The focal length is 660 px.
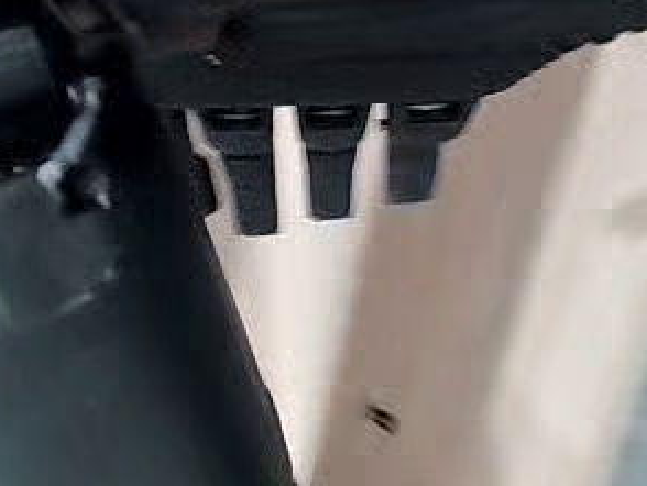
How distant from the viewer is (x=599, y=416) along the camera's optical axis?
0.611 m

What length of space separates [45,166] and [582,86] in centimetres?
63.3

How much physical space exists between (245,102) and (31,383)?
4.1cm

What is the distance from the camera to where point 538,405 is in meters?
0.650

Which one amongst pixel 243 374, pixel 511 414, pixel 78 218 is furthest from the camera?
pixel 511 414

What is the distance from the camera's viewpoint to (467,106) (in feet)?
0.338

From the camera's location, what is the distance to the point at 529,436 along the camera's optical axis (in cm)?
65.7

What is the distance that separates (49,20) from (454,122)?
70mm

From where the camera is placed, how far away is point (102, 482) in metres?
0.065

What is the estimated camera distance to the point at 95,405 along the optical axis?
62 millimetres

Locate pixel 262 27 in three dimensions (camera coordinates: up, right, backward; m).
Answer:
(0.020, -0.006, -0.062)

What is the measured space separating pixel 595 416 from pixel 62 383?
2.069 ft

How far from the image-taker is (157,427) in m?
0.066

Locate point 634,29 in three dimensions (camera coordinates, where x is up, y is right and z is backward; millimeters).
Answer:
(21, 31, -71)

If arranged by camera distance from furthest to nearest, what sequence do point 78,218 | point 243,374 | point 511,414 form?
point 511,414 > point 243,374 > point 78,218

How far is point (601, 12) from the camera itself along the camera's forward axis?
0.213ft

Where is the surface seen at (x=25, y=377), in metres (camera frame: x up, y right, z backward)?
(-0.012, -0.027, -0.058)

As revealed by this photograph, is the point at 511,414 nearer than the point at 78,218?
No

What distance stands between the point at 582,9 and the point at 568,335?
0.609 meters

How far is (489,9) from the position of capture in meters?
0.062

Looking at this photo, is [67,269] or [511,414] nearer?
[67,269]

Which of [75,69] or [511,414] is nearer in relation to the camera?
[75,69]
